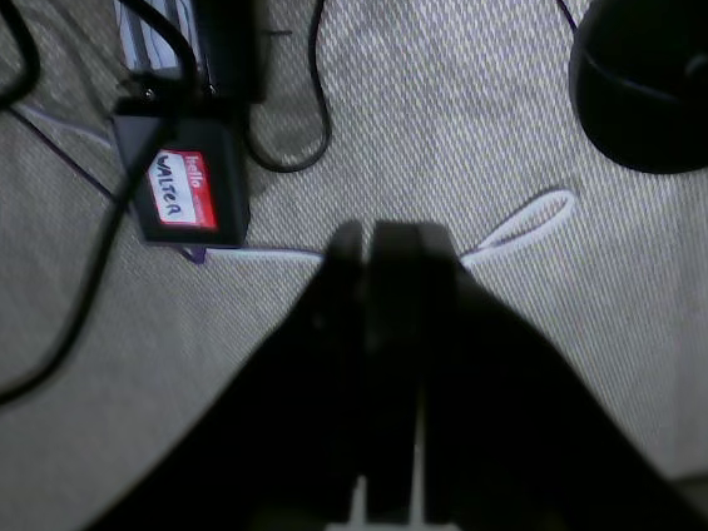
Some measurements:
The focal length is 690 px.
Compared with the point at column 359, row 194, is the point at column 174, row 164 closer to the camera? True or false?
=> true
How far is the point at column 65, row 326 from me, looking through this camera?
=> 85.2 cm
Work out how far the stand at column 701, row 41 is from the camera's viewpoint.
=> 58.0 cm
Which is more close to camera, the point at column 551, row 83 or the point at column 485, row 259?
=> the point at column 551, row 83
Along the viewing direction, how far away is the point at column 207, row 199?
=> 61.4 cm
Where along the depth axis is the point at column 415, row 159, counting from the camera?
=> 68.7 cm
